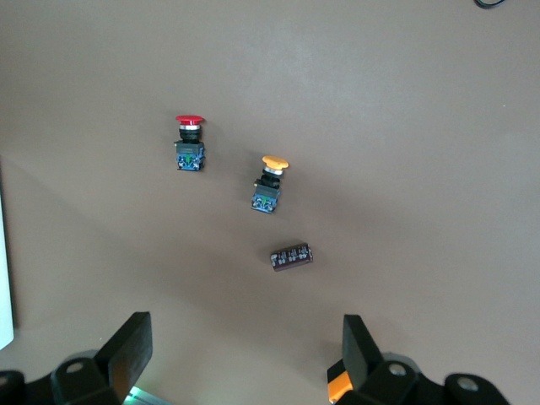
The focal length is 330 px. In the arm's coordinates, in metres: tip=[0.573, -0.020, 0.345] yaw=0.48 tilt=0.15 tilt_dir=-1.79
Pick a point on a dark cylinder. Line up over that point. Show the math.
Dark cylinder: pixel (292, 256)
Going straight down, the gripper lands at: (284, 191)
Offset right in the picture: about 0.013 m
Offset up in the picture: about -0.099 m
Picture right, in the arm's axes = (cos(yaw), sin(yaw)) = (cos(0.48), sin(0.48)) = (0.887, 0.462)
Picture up, in the arm's axes = (-sin(yaw), cos(yaw)) = (-0.462, 0.887)
Move = offset right * picture right + offset up * picture up = 0.013 * (0.887, 0.462) + (-0.099) * (-0.462, 0.887) = (0.057, -0.082) m
New position = tip + move = (0.573, -0.020) + (0.057, -0.082) = (0.630, -0.102) m
Distance to move = sqrt(0.057^2 + (-0.082)^2) = 0.100 m
Lined up before the move (within 0.02 m)? 0.100 >= 0.02, so no
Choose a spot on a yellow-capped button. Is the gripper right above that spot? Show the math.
Yellow-capped button: pixel (271, 183)
Going straight down, the gripper lands at: (284, 191)
Offset right in the picture: about -0.017 m
Offset up in the picture: about 0.017 m
Picture right, in the arm's axes = (cos(yaw), sin(yaw)) = (cos(0.48), sin(0.48)) = (0.887, 0.462)
Picture up, in the arm's axes = (-sin(yaw), cos(yaw)) = (-0.462, 0.887)
Move = offset right * picture right + offset up * picture up = -0.017 * (0.887, 0.462) + 0.017 * (-0.462, 0.887) = (-0.023, 0.007) m
New position = tip + move = (0.573, -0.020) + (-0.023, 0.007) = (0.550, -0.013) m
Distance to move = sqrt((-0.023)^2 + 0.007^2) = 0.024 m
Lined up (within 0.02 m)? 0.024 >= 0.02, so no
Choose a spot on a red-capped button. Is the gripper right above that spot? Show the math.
Red-capped button: pixel (189, 143)
Going straight down, the gripper lands at: (284, 191)
Offset right in the picture: about -0.136 m
Offset up in the picture: about 0.075 m
Picture right, in the arm's axes = (cos(yaw), sin(yaw)) = (cos(0.48), sin(0.48)) = (0.887, 0.462)
Picture up, in the arm's axes = (-sin(yaw), cos(yaw)) = (-0.462, 0.887)
Move = offset right * picture right + offset up * picture up = -0.136 * (0.887, 0.462) + 0.075 * (-0.462, 0.887) = (-0.155, 0.004) m
New position = tip + move = (0.573, -0.020) + (-0.155, 0.004) = (0.418, -0.016) m
Distance to move = sqrt((-0.155)^2 + 0.004^2) = 0.155 m
Lined up (within 0.02 m)? 0.155 >= 0.02, so no
